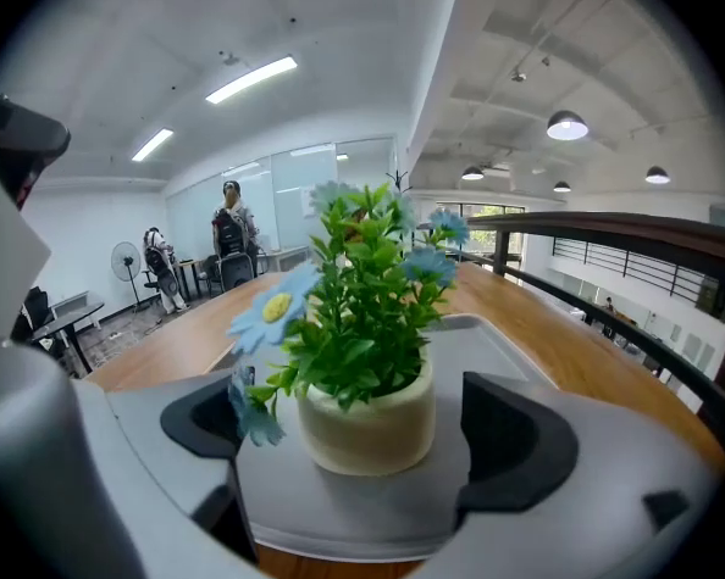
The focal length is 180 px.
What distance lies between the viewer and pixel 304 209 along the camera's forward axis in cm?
279.6

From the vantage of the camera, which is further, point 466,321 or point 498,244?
point 498,244

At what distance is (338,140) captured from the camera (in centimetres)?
237.3

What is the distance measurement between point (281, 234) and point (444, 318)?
324.7 centimetres

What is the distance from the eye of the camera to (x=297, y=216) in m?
2.844

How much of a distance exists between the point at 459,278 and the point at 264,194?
3.385 metres

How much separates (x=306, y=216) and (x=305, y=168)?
788 millimetres

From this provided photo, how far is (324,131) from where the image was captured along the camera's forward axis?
2.333 m

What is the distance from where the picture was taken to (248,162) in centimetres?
258.0

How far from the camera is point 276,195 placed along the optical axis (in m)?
2.750

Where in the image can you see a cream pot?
(367, 421)

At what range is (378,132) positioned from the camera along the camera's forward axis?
227.2cm

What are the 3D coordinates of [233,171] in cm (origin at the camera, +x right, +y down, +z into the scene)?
(-241.3, -223.9, 267.0)

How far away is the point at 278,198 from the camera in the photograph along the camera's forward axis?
276.4 centimetres

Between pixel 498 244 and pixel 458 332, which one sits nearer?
pixel 458 332

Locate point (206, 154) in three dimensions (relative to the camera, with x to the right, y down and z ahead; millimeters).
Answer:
(-3191, -2806, 2550)

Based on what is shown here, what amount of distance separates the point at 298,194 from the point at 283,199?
28.0cm
